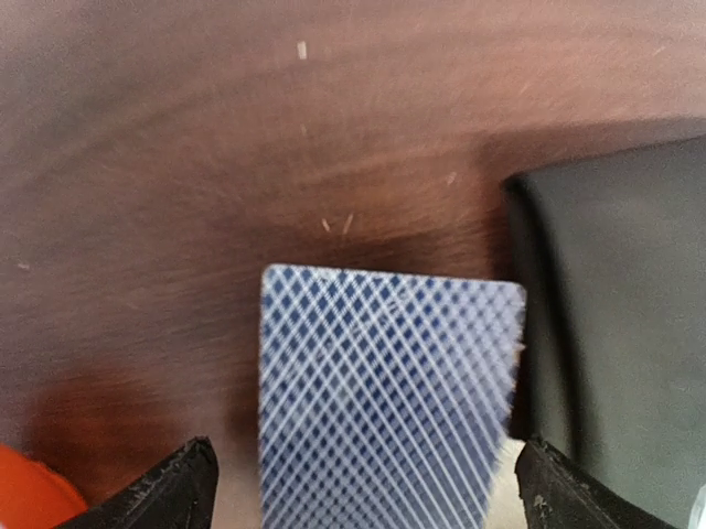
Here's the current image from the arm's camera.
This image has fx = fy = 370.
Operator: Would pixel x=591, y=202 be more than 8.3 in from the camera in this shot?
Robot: no
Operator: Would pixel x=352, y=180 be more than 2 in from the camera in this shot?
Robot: yes
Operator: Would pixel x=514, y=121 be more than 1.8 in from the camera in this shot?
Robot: yes
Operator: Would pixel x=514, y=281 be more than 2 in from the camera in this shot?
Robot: yes
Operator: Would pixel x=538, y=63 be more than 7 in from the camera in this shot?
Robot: no
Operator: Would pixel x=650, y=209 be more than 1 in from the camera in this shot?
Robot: yes
